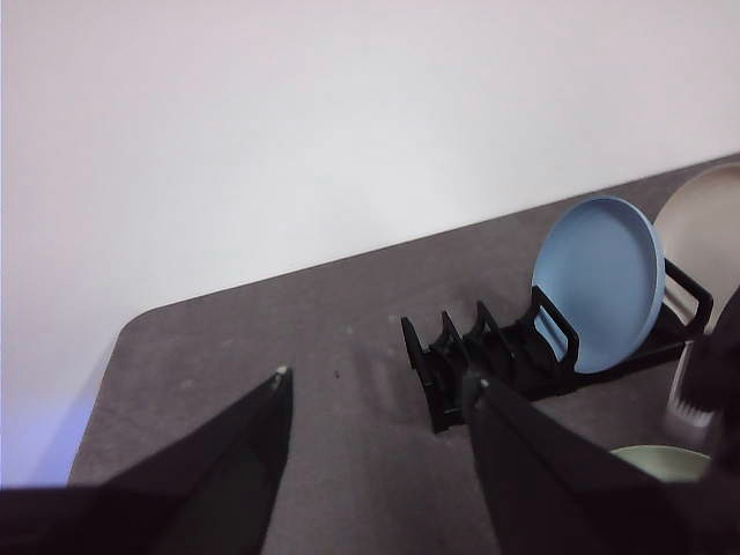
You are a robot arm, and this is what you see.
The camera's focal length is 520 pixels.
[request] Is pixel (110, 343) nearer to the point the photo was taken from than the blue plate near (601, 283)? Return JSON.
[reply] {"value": false}
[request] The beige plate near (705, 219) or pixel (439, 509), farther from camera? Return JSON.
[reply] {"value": "beige plate near (705, 219)"}
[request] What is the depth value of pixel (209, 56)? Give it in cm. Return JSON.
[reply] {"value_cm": 72.7}
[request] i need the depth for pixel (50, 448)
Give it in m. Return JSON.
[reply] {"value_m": 1.013}
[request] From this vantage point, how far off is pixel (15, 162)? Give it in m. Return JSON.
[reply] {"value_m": 0.753}
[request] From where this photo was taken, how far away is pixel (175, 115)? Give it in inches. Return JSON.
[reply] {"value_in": 29.8}
